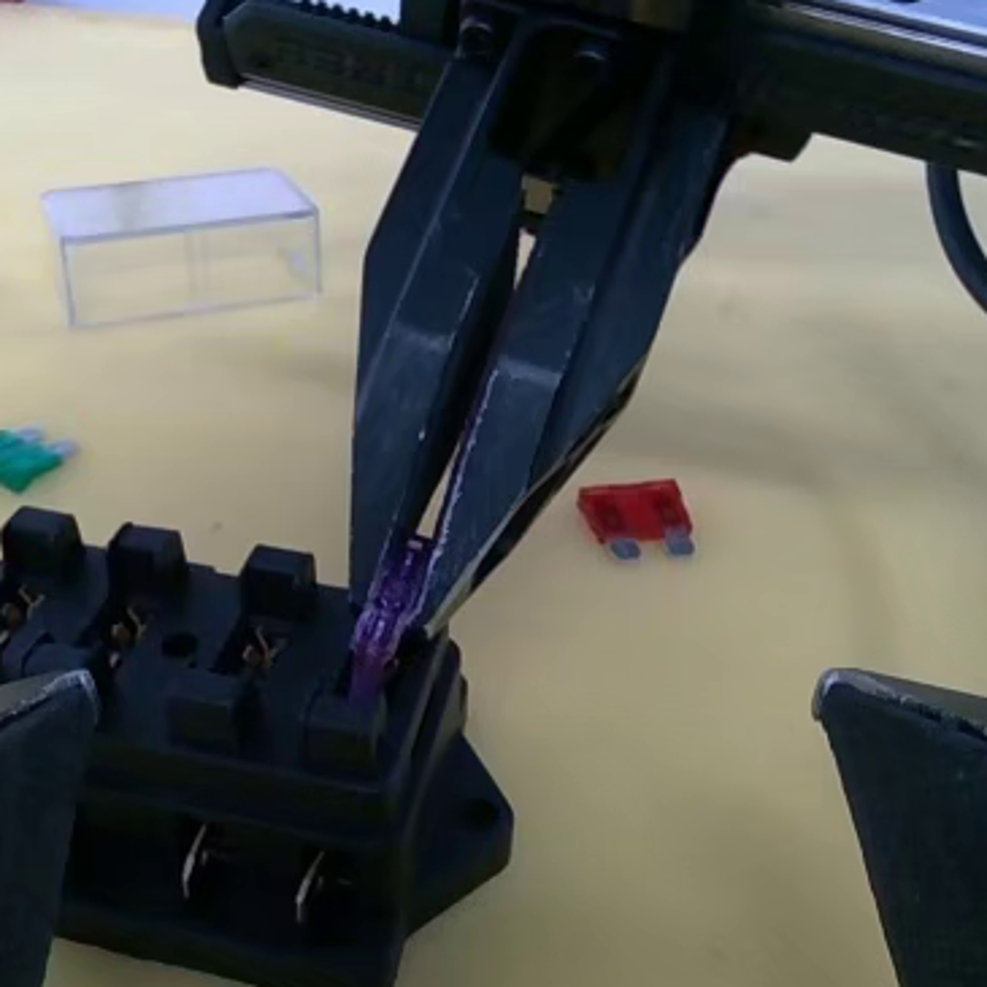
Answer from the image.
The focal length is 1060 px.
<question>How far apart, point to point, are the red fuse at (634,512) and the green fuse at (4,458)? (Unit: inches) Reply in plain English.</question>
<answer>The 3D distance between the red fuse at (634,512) and the green fuse at (4,458) comes to 5.2 inches.</answer>
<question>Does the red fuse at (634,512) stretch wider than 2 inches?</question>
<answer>No.</answer>
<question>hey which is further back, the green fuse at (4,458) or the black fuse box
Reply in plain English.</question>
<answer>Between the green fuse at (4,458) and the black fuse box, the one lying at greater depth is the green fuse.</answer>
